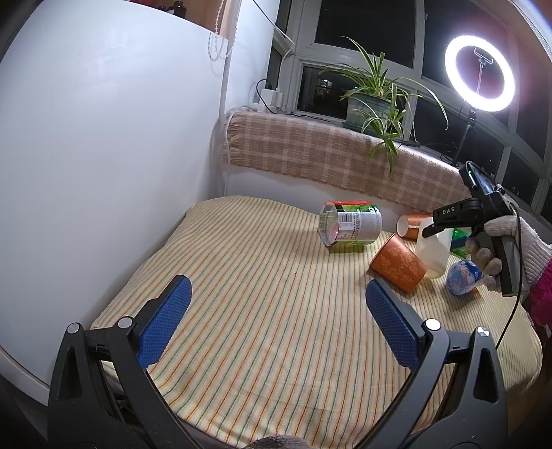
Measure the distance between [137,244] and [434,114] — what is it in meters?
1.453

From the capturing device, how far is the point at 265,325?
0.716ft

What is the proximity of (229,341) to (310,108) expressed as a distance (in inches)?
47.90

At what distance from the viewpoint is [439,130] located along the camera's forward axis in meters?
0.912

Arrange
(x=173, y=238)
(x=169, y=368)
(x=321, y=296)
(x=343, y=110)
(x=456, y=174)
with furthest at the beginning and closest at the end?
(x=343, y=110) > (x=456, y=174) > (x=173, y=238) > (x=321, y=296) > (x=169, y=368)

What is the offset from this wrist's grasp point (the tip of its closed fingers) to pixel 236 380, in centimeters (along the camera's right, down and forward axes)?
(-3.8, 11.7, 2.4)

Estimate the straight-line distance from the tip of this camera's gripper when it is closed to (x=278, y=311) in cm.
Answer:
13.2

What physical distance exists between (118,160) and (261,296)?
0.271 metres

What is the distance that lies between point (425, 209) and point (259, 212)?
0.406 meters

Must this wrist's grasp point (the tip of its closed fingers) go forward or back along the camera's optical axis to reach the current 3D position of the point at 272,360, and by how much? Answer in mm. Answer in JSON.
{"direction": "forward", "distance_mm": 50}

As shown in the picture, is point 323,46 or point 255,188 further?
point 323,46

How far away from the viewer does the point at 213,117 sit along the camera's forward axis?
0.445 m

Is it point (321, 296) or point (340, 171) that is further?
point (340, 171)

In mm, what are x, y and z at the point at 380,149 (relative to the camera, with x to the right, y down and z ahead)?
(229, -154, 413)

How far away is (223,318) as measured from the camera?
21.7 cm

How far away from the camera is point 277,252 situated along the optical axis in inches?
13.25

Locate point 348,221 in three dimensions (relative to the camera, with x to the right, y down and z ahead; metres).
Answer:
(0.115, 0.004, 0.330)

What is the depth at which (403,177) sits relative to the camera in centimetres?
42.3

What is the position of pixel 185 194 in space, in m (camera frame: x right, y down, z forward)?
(-0.197, -0.053, 0.425)

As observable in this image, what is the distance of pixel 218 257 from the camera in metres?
0.304

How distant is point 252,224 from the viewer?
39.7 cm

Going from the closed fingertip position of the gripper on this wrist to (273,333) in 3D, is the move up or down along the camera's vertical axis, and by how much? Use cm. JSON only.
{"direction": "down", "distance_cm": 9.2}

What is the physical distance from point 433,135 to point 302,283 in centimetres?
125.5

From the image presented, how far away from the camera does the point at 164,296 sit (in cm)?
8.2

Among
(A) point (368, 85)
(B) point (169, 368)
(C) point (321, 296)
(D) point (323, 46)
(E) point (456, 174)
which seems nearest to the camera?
(B) point (169, 368)

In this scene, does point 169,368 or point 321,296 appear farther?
point 321,296

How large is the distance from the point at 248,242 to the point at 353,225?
175 millimetres
